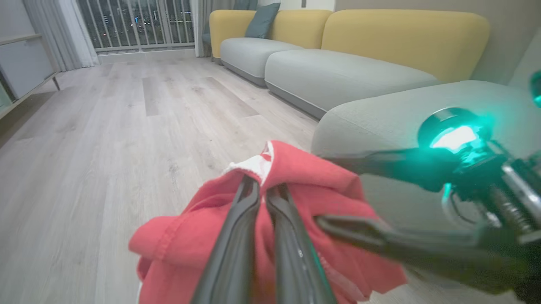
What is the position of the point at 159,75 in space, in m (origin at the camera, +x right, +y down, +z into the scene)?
(-1.315, -0.839, 2.467)

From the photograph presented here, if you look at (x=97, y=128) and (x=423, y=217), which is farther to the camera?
(x=97, y=128)

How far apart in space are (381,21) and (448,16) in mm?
419

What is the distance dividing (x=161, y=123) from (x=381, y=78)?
1.36 metres

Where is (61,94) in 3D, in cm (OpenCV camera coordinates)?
(-198.6, -48.5, 188.7)

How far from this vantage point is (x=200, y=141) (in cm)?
119.2

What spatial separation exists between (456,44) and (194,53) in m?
3.63

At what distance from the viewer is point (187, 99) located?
5.868 feet

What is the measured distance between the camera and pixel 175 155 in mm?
1068

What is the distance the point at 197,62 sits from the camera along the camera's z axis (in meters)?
3.23

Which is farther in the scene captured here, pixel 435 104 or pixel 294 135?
pixel 294 135

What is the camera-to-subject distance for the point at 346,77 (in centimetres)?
112.3

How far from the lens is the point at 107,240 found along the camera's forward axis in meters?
0.65

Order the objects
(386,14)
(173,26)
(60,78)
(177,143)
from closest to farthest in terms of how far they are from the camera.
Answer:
(177,143) < (386,14) < (60,78) < (173,26)

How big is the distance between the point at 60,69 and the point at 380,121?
3866mm

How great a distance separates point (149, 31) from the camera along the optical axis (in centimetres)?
340.2

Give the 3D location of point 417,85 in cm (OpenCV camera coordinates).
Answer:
(79.9, -31.5, 106.8)

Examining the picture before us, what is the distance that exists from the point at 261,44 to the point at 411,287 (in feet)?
7.14

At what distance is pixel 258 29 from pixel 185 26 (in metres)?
1.83

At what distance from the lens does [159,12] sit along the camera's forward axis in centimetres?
337.8

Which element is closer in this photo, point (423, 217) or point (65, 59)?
point (423, 217)

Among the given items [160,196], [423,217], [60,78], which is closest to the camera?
[423,217]

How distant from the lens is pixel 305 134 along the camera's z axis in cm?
125.7
